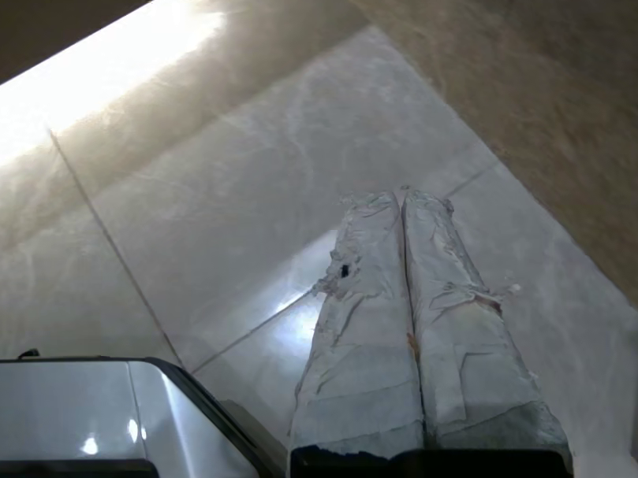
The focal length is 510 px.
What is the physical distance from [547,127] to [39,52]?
67.5 cm

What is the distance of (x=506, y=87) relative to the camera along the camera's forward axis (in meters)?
0.671

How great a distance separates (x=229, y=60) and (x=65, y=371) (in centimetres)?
63.7

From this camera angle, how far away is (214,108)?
35.56 inches

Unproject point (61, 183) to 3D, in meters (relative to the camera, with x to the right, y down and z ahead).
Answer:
(-0.434, -0.095, 0.888)

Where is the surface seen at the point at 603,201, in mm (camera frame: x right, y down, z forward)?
(367, -48, 627)

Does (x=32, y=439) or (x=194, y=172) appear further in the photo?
(x=194, y=172)

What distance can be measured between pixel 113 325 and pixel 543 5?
0.721 metres

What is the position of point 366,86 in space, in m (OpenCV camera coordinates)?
(0.084, -0.267, 0.883)

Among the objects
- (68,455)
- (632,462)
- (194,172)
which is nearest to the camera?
(68,455)

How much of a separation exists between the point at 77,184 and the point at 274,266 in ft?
1.224

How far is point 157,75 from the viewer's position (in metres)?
0.941

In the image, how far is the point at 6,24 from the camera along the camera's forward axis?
24.99 inches

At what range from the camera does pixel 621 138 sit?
0.534 m

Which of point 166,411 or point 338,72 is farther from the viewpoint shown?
point 338,72

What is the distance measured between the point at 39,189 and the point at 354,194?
53.2 centimetres

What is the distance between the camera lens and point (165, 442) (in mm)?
458

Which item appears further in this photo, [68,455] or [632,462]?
[632,462]

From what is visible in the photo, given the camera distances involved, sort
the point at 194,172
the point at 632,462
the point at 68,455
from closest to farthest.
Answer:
1. the point at 68,455
2. the point at 632,462
3. the point at 194,172

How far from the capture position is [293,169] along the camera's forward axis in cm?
84.4

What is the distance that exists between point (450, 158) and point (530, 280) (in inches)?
9.16

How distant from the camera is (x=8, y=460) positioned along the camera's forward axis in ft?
1.546

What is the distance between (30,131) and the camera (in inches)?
36.70
